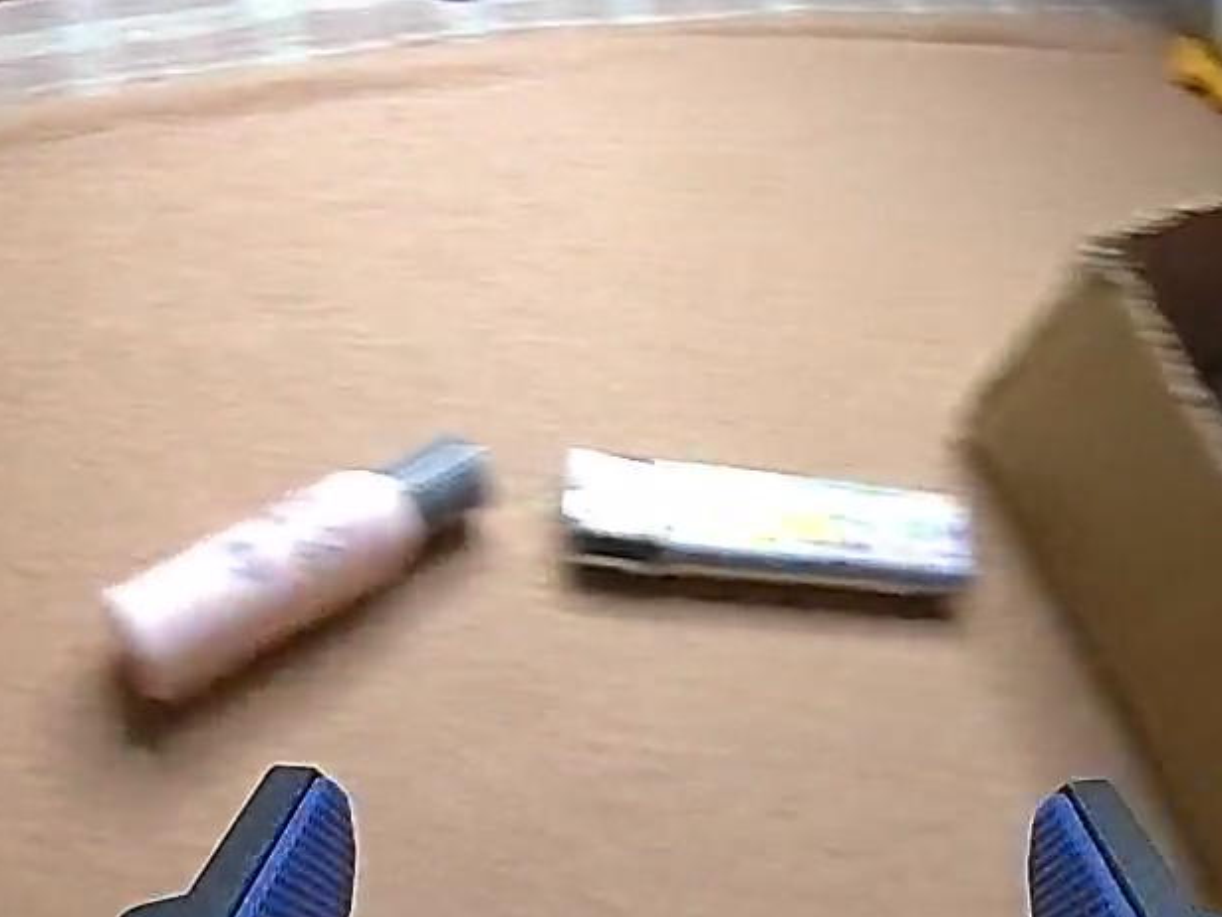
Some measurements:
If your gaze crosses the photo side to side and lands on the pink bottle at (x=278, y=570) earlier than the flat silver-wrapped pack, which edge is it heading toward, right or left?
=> right
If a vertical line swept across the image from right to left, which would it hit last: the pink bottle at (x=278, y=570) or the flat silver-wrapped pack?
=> the pink bottle
